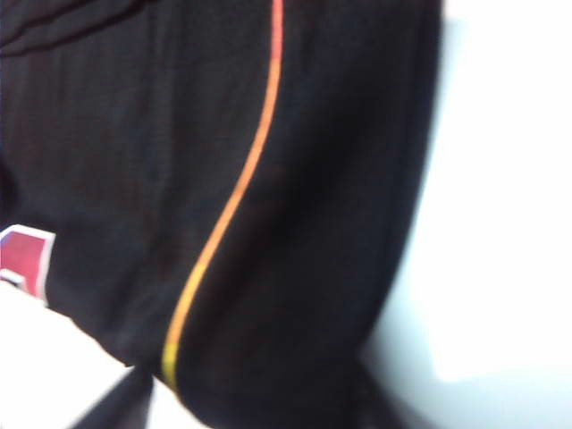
**I want to know how far pixel <539, 163> is from pixel <212, 124>. (in inches)**
3.8 inches

**1.5 inches: is pixel <450, 169> farther than that from the camera? Return a boolean.**
True

**Report the depth value at pixel <16, 57>. (in inches)**
9.1 inches

**What's the z-distance of pixel <363, 130> from the camera in inches?**
4.0 inches

**Does pixel <248, 277> lie beyond 2 inches of the camera? Return a boolean.**
True

**From the camera's viewpoint, is pixel <212, 124> closer in than pixel <492, 325>? Return a boolean.**
False

**Give me the range from the camera to pixel <539, 163>. (in inches)**
3.2 inches

